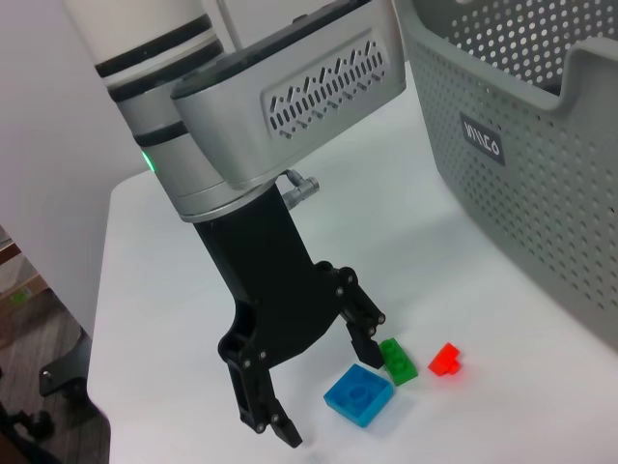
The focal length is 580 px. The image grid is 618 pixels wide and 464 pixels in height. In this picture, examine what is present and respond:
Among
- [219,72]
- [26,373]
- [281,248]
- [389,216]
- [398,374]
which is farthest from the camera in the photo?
[26,373]

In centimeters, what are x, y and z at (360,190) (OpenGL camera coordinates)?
(4.5, 4.4, -57.0)

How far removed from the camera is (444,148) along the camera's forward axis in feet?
1.523

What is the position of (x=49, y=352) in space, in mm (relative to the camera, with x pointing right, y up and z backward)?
(-795, -350, -1769)

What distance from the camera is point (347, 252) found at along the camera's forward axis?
1.642ft

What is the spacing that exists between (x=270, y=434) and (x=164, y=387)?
0.361 ft

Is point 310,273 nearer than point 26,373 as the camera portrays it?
Yes

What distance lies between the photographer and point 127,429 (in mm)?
425

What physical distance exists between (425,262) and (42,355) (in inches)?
63.97

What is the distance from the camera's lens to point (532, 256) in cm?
37.7

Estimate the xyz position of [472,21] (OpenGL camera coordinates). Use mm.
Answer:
(136, 184, -508)

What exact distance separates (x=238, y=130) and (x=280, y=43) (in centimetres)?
4.0

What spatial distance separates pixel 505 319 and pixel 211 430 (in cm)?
21.0

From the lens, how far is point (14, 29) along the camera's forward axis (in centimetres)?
66.1

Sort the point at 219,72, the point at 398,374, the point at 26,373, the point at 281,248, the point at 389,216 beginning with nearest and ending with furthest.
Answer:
the point at 219,72
the point at 281,248
the point at 398,374
the point at 389,216
the point at 26,373

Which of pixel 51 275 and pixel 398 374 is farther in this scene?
pixel 51 275

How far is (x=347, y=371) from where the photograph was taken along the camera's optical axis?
38.3cm

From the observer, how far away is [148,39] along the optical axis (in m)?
0.251

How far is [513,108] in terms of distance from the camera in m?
0.313

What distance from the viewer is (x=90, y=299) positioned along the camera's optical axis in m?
0.883

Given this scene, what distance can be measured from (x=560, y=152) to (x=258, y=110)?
151mm

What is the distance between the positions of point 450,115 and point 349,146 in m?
0.245

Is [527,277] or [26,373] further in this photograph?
[26,373]
